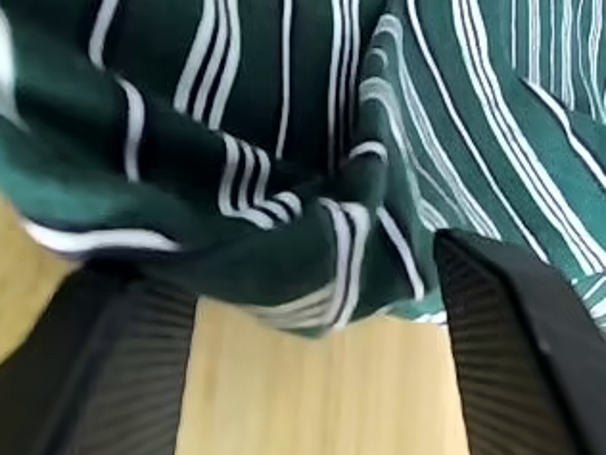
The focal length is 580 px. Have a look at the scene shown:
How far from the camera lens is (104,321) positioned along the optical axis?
6.6cm

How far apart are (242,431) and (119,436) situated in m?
0.07

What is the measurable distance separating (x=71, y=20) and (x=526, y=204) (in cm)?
14.5

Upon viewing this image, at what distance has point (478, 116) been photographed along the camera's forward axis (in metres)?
0.18

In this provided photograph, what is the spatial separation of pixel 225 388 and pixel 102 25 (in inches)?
3.12

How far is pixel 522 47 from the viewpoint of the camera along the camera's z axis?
224 mm

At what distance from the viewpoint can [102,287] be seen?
0.231 feet

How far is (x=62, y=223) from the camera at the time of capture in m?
0.08

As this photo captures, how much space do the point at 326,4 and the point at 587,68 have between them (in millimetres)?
179

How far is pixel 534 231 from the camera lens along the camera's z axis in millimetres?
190

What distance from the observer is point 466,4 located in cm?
18.7

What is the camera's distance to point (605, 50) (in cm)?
28.7

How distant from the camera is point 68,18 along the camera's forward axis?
0.10 metres

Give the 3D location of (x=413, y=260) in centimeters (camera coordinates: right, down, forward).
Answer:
(2.5, 0.7, 13.4)

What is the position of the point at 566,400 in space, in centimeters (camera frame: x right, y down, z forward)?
(2.7, 1.8, 6.3)

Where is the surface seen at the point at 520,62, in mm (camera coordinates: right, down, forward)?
(80, -61, 220)
